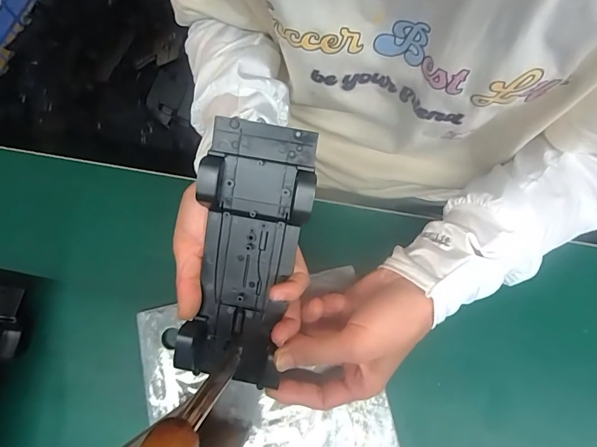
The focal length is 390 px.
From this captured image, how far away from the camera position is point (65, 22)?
899mm

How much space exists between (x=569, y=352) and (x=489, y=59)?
275 mm

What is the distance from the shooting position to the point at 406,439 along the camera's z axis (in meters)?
0.323

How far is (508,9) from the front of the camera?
8.38 inches

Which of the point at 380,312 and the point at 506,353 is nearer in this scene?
the point at 380,312

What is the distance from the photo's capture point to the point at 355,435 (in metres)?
0.322

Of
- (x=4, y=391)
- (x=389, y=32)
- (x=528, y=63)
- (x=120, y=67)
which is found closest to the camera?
(x=528, y=63)

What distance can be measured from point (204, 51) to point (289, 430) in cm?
34.2

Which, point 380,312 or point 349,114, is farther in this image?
point 349,114

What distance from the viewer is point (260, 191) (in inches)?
10.84

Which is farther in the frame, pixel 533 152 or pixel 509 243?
pixel 533 152

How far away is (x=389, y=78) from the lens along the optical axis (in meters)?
0.312

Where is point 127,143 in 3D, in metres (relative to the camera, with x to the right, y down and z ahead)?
(-0.362, -0.169, 0.826)

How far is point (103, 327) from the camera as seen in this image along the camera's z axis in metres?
0.361

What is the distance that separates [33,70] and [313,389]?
0.960 metres

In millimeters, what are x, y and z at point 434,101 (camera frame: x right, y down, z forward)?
(100, -90, 290)

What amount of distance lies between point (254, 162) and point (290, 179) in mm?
27

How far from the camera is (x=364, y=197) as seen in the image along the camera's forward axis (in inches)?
19.71

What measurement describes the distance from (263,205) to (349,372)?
14.3 centimetres

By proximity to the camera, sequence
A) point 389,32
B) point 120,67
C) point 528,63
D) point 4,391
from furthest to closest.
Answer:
1. point 120,67
2. point 4,391
3. point 389,32
4. point 528,63

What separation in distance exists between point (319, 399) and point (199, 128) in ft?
0.834

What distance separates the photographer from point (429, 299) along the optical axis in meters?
0.263

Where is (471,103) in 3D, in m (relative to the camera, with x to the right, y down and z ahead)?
(0.121, -0.084, 0.276)
